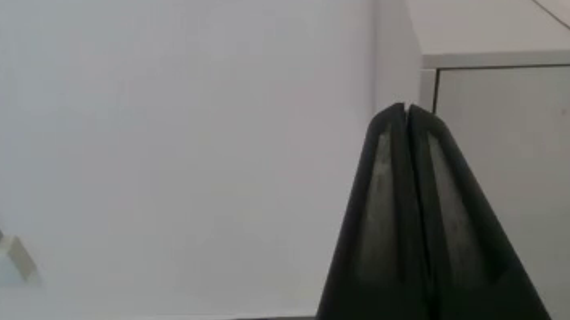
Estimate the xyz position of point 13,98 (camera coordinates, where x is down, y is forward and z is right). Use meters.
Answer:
(-0.060, 0.555, -0.262)

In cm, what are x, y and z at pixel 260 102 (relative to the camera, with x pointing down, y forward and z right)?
(-5.9, 54.3, -2.4)

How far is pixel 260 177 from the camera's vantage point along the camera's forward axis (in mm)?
607

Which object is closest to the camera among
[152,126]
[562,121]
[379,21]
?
[562,121]

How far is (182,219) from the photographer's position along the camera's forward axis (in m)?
0.65

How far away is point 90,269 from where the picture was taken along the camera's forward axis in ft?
2.35

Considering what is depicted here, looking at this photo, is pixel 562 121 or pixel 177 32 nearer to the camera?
pixel 562 121

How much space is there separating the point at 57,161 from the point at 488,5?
0.49 metres

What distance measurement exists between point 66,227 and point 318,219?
29.6 centimetres

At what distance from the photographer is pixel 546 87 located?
9.80 inches

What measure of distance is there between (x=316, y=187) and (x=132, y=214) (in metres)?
0.22

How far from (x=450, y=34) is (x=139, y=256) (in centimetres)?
54.8

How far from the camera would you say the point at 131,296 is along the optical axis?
75.1 cm

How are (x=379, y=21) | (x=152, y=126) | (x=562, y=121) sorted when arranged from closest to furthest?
1. (x=562, y=121)
2. (x=379, y=21)
3. (x=152, y=126)

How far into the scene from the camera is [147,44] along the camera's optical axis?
510mm

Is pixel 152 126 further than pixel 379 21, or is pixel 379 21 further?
pixel 152 126

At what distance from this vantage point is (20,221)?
662 millimetres

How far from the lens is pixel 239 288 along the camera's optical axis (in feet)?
2.42

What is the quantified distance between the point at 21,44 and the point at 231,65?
0.19 meters

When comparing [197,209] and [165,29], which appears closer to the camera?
[165,29]

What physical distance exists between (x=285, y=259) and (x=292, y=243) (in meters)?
0.03

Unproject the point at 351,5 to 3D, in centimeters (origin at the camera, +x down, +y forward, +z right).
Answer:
(-14.1, 47.3, 6.1)

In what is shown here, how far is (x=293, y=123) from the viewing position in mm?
557
